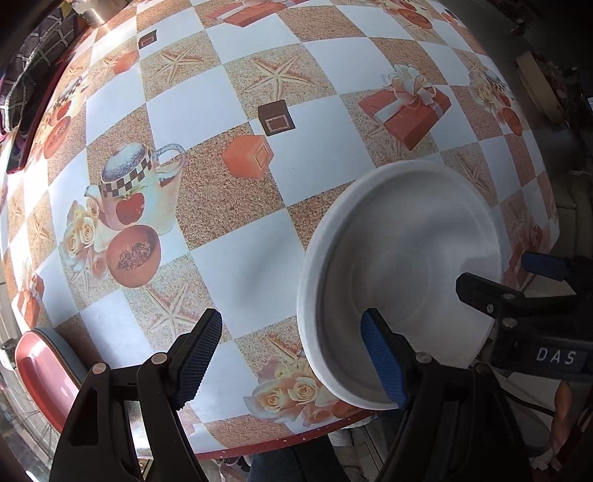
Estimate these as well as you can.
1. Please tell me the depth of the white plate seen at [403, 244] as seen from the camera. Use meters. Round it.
Approximately 0.13 m
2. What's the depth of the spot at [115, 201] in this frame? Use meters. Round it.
Approximately 0.12 m
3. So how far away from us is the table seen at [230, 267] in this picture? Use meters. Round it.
Approximately 0.13 m
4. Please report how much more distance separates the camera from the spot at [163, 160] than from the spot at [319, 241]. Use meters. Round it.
Approximately 0.04 m
